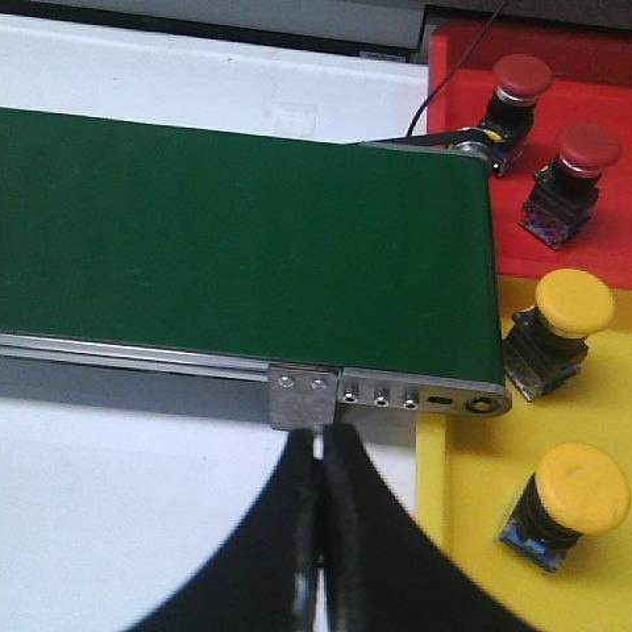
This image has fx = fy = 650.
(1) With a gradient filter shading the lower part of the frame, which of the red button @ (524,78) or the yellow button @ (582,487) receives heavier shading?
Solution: The yellow button.
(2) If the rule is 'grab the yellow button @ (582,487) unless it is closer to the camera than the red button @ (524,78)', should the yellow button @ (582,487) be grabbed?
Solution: No.
